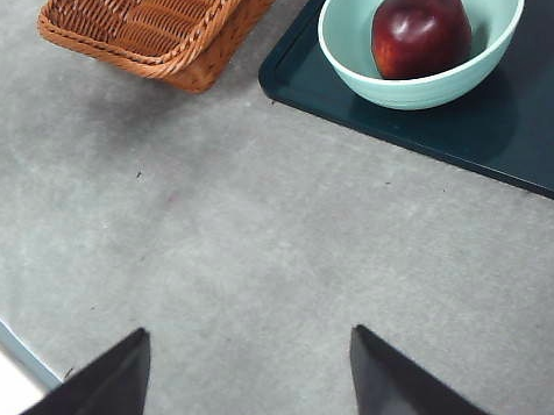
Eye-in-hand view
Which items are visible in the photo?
Wicker basket, bowl, dark red fruit, dark tray, grey surface, gripper fingers.
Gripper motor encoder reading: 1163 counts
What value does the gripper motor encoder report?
The gripper motor encoder reports 1163 counts.
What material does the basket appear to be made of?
The basket appears to be made of woven wicker or a similar woven material.
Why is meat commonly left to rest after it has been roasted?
Meat is rested after roasting so that it retains more of its juices when it is carved.
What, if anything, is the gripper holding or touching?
The gripper does not appear to be holding or touching anything.
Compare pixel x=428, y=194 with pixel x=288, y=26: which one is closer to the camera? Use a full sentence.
Of the two, pixel x=428, y=194 and pixel x=288, y=26, the one nearest the camera is pixel x=428, y=194.
